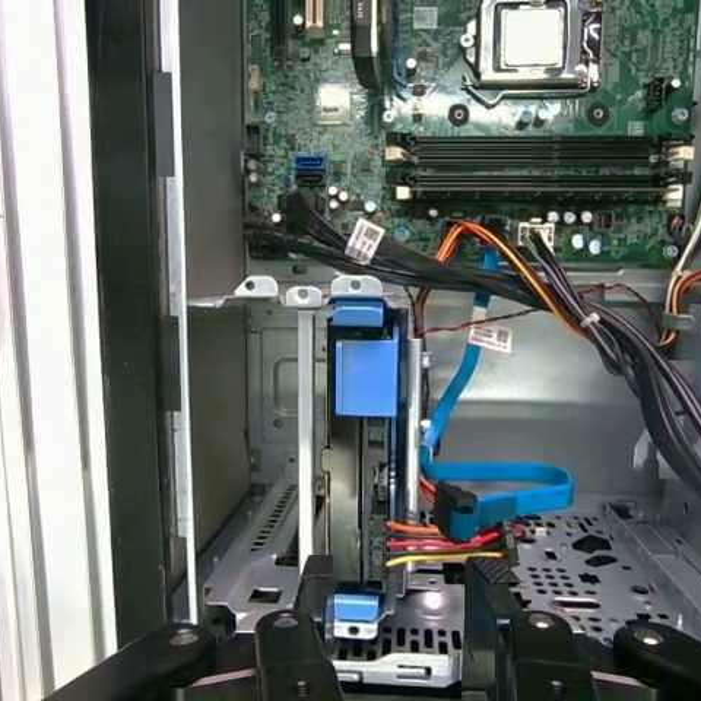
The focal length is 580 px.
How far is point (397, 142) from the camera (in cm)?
30.6
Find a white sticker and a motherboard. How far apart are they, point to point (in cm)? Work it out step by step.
White sticker: pixel (365, 237), depth ≈ 26.1 cm
Motherboard: pixel (525, 117), depth ≈ 31.3 cm
Difference across the image ≈ 11.5 cm
Depth difference = 31.3 − 26.1 = 5.2 cm
Total distance = √(difference across the image² + depth difference²) = √(11.5² + 5.2²) = 12.6 cm
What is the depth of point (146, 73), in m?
0.177
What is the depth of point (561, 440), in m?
0.358
